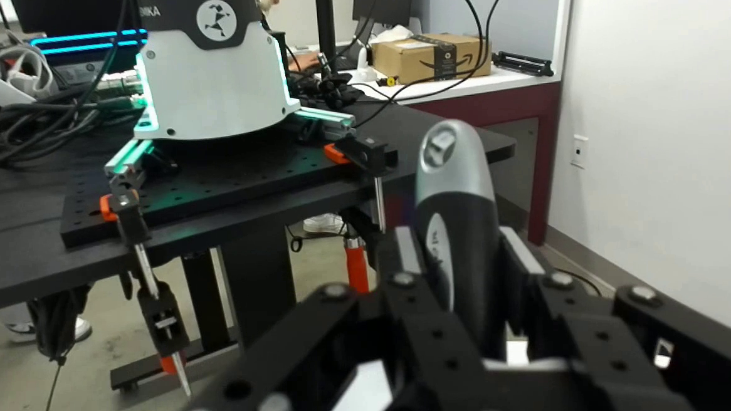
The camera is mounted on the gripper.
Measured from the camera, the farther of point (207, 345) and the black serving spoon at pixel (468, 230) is point (207, 345).
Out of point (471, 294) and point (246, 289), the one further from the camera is point (246, 289).
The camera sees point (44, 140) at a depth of 547 mm.
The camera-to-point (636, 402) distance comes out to 76 mm.
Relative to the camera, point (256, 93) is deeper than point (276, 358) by 376 mm.
